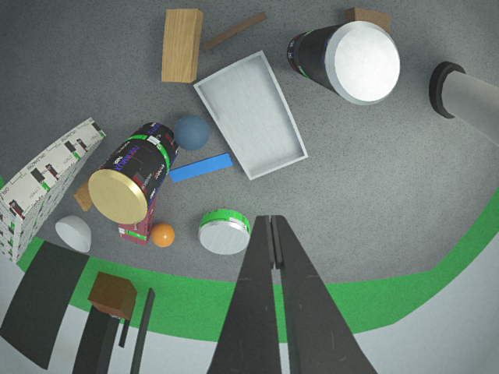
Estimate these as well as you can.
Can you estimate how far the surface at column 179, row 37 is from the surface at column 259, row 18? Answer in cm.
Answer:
8 cm
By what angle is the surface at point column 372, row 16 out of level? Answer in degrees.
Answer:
0 deg
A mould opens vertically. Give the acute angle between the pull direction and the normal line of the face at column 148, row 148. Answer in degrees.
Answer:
90 deg
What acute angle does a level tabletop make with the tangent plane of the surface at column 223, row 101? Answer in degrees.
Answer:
0 deg
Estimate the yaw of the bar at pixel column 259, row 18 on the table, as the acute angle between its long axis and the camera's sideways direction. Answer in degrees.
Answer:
30 deg
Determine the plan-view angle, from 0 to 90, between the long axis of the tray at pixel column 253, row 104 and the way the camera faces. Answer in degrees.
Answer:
25 deg
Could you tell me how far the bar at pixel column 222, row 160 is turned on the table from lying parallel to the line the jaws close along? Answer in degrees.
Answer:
18 deg
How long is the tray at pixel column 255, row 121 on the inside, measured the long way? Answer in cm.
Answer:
13 cm
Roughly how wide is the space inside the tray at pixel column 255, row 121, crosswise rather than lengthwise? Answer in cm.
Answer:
8 cm
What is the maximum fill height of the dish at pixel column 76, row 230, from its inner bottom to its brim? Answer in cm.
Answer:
4 cm
